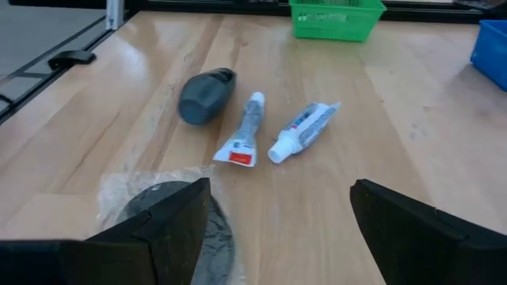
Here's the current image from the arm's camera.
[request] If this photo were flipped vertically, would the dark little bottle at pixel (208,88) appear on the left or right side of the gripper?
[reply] Left
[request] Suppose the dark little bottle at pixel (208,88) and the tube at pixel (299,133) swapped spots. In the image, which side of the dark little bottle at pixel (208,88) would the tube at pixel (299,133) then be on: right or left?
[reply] Left
